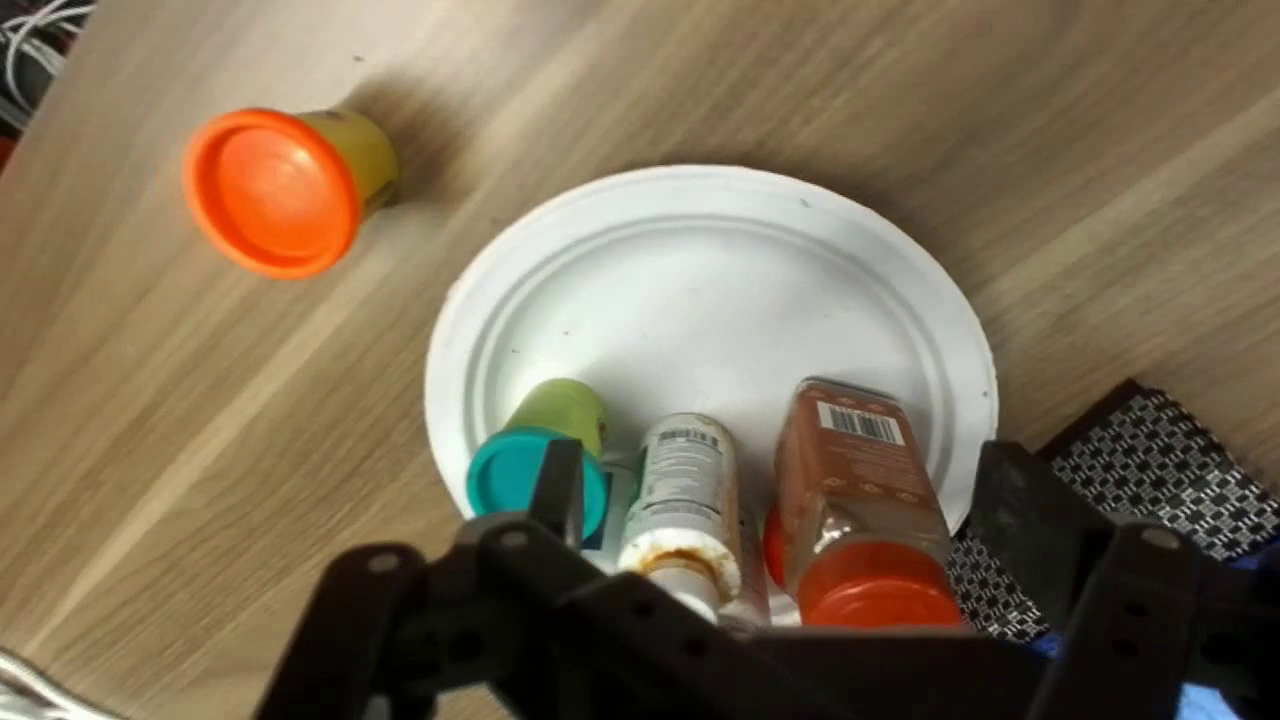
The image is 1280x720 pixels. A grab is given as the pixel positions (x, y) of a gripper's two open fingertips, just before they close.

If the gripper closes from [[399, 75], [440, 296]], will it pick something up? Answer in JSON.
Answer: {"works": false, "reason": "slips"}

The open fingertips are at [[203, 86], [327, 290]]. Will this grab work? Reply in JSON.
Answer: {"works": true}

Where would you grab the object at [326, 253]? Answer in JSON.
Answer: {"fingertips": [[250, 67], [377, 272]]}

